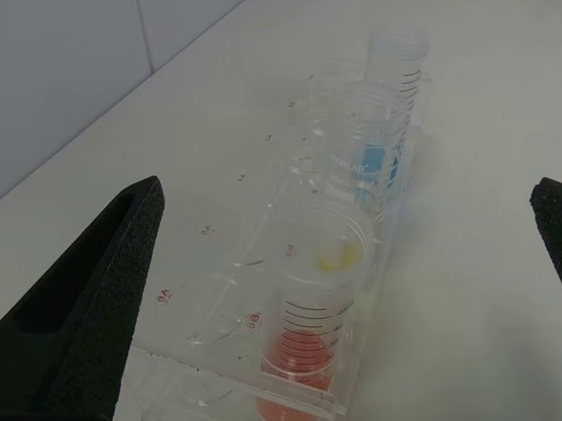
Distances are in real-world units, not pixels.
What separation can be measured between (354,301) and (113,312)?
0.193 m

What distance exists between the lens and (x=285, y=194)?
33.5 centimetres

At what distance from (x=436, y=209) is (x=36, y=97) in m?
0.297

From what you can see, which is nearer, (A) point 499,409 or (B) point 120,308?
(B) point 120,308

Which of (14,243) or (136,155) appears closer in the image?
(14,243)

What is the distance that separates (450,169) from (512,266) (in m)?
0.099

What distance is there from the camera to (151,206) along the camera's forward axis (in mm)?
115

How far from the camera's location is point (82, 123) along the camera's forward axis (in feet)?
1.307

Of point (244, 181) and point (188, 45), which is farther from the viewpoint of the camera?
point (188, 45)

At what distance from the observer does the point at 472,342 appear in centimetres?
24.5

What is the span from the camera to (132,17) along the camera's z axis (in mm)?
423

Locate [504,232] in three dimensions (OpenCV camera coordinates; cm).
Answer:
(14.9, 1.5, 30.3)

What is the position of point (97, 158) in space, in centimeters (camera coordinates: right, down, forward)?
(-14.1, -4.0, 36.9)

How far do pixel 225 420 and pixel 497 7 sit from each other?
0.629 metres

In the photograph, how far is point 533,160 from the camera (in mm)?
361

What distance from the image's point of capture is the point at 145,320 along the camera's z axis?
0.859 feet

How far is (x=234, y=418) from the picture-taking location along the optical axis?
0.190 meters

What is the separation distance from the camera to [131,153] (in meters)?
0.374

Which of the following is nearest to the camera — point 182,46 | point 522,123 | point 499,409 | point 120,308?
point 120,308

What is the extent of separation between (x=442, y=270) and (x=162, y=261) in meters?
0.171

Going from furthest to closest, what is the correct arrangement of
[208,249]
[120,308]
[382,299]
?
[208,249] > [382,299] > [120,308]

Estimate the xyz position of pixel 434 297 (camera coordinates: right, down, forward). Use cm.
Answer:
(8.9, 5.0, 26.7)
